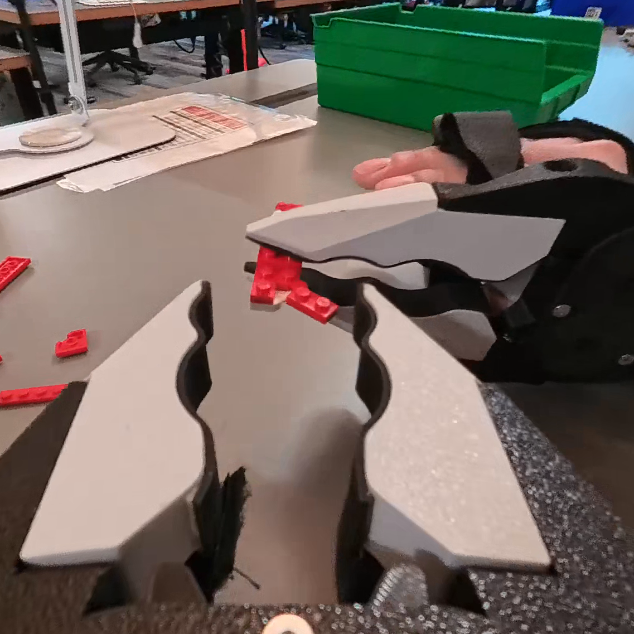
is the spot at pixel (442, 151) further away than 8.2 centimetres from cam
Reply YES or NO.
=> YES
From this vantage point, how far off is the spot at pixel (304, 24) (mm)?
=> 4961
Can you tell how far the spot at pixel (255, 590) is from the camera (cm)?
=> 15.2
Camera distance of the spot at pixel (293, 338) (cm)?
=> 25.4
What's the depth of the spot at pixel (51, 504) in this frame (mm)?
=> 65
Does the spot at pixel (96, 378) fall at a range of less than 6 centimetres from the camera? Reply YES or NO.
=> NO
